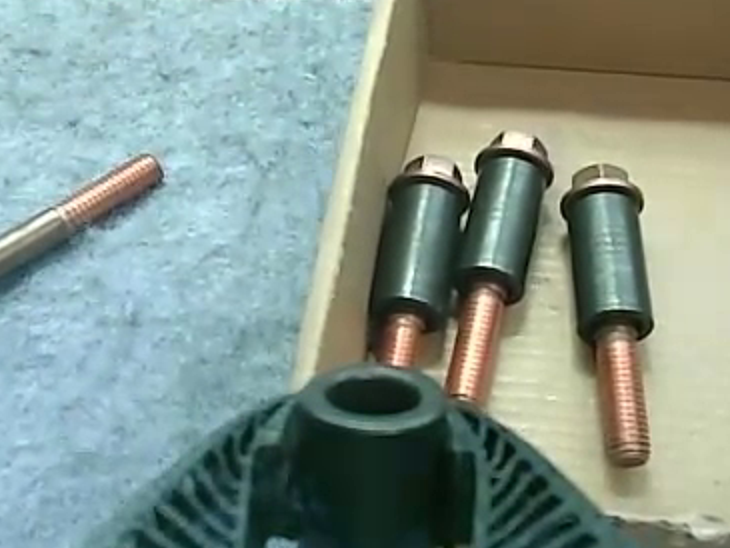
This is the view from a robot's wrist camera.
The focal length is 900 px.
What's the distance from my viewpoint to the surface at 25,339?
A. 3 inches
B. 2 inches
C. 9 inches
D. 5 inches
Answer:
C.
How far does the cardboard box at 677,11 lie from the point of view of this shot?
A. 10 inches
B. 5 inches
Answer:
A.
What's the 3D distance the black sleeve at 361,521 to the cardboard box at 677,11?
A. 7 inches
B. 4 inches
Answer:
A.
